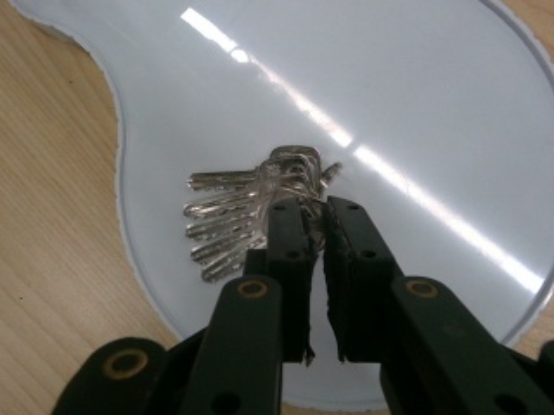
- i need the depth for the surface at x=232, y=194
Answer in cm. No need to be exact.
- approx. 15 centimeters
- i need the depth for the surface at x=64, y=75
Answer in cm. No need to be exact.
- approx. 17 centimeters
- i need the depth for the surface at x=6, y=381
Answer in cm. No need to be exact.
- approx. 17 centimeters
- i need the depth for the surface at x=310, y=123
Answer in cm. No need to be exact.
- approx. 14 centimeters
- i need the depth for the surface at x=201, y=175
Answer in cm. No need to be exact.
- approx. 15 centimeters
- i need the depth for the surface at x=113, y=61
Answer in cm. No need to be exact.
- approx. 15 centimeters
